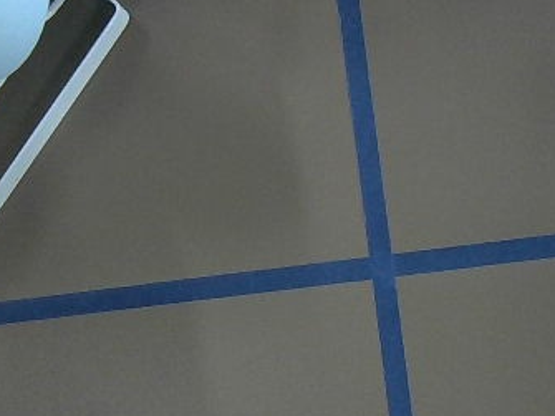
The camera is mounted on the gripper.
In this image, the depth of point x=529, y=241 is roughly 32.6 centimetres.
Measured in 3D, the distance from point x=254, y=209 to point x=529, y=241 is 12.0 centimetres.
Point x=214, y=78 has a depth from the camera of 34.4 centimetres.
